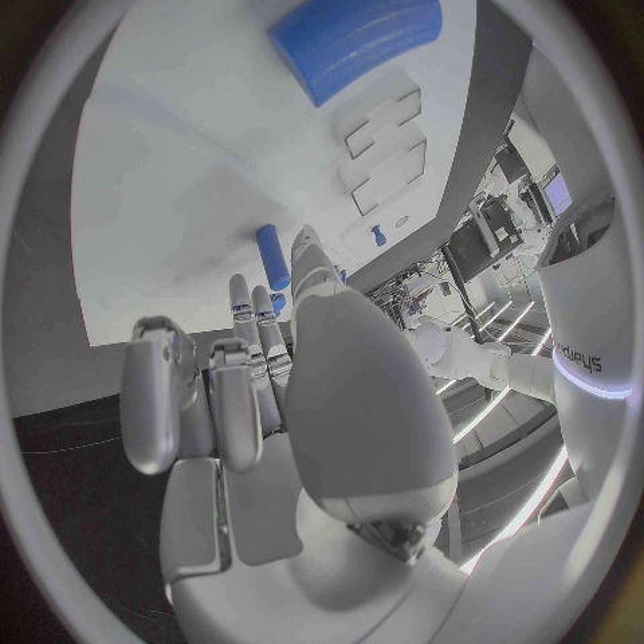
Based on this photo, what's the distance between the spot at pixel (287, 142) and the spot at pixel (279, 227), in millimetres? Leave out the unit.
Answer:
66
please estimate depth for the peg seen at (273, 255)
Measure in millimetres. Leave out the unit.
Answer:
127
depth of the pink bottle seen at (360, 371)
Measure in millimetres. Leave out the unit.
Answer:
Pink bottle not visible.
farther from camera: the spot at pixel (345, 248) or the spot at pixel (462, 345)?
Answer:
spot at pixel (462, 345)
